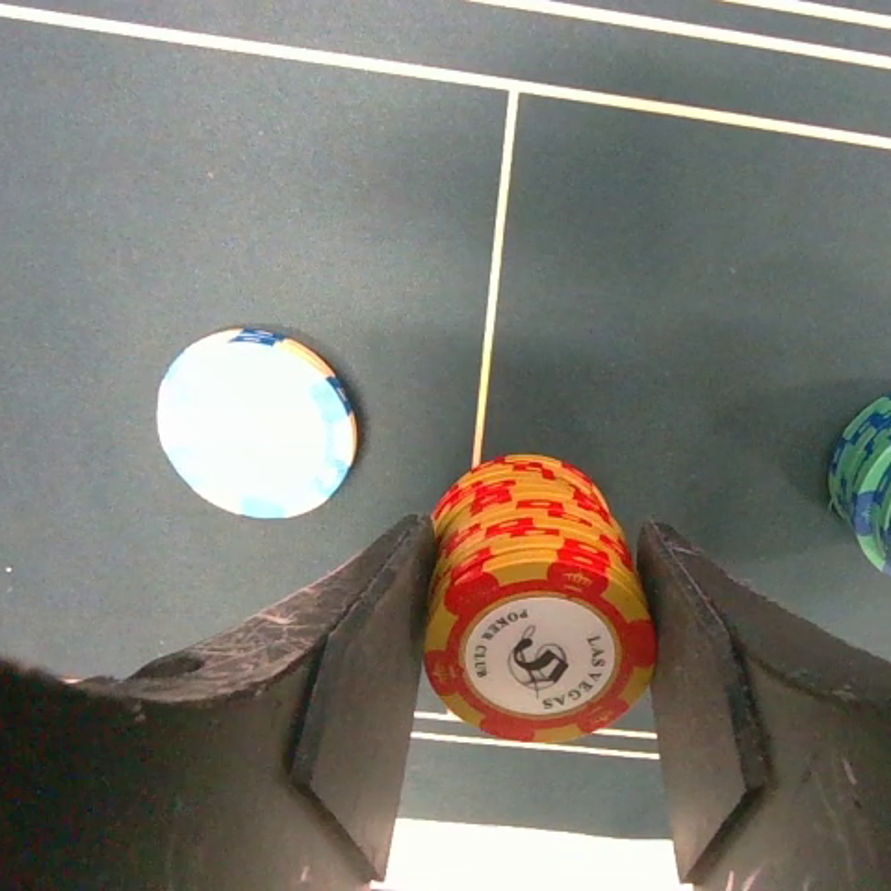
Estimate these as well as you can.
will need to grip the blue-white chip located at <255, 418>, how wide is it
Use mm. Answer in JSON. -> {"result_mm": 41}
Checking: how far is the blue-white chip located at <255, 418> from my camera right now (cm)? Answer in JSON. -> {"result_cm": 14.8}
